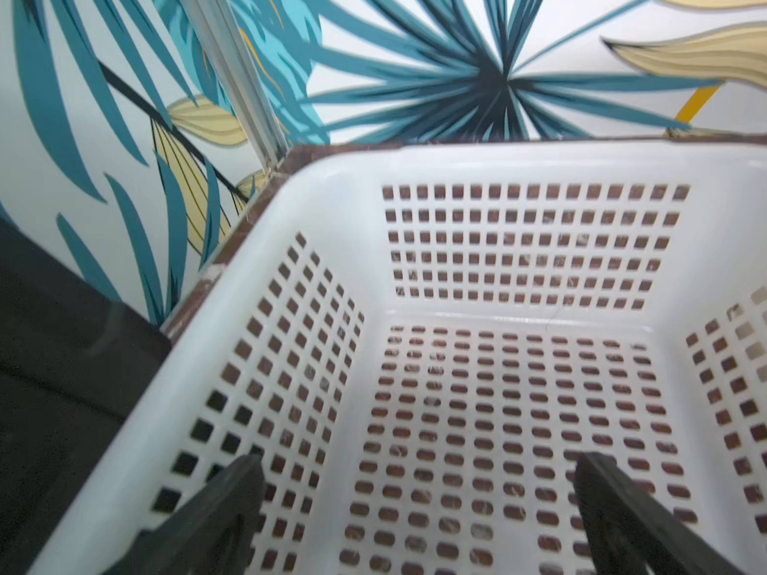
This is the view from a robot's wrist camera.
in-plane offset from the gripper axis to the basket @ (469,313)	Right: 3.7 centimeters and down: 4.0 centimeters.
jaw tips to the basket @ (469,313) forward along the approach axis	14.2 centimeters.
